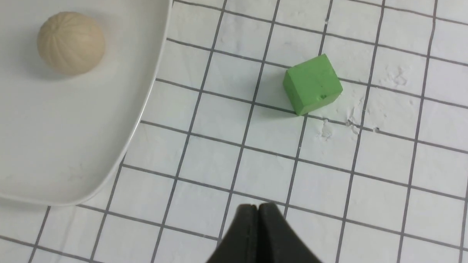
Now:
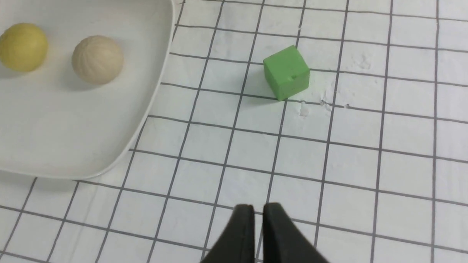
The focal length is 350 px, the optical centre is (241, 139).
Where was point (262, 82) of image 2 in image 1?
[279, 89]
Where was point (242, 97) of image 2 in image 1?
[254, 106]
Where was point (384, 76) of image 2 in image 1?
[420, 96]
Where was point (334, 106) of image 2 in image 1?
[361, 128]
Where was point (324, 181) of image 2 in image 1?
[345, 219]
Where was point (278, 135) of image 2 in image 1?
[295, 159]
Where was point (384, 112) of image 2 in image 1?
[417, 141]
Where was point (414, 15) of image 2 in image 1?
[460, 22]
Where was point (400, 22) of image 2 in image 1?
[444, 28]
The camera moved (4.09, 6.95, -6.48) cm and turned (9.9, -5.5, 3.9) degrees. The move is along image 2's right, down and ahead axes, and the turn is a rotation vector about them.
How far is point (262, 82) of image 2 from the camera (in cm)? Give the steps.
In image 1: (279, 89)
Lens distortion: small
Without the rotation = (279, 89) rotated by (-9.9, 5.5, -3.9) degrees = (311, 146)
Parallax in y = 146 - 82 = 64 px
Pixels from centre = 146 - 139 = 7 px
Depth = (focal length * move down - pixels from centre * move ahead) / parallax = (350 * 6.95 - 7 * (-6.48)) / 64 = (2432.5 - (-45.36)) / 64 = 2477.86 / 64 = 38.7 cm
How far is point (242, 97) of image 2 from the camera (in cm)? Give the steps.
In image 1: (254, 106)
Lens distortion: small
Without the rotation = (254, 106) rotated by (-9.9, 5.5, -3.9) degrees = (288, 165)
Parallax in y = 165 - 97 = 68 px
Pixels from centre = 165 - 139 = 26 px
Depth = (focal length * move down - pixels from centre * move ahead) / parallax = (350 * 6.95 - 26 * (-6.48)) / 68 = (2432.5 - (-168.48)) / 68 = 2600.98 / 68 = 38.2 cm
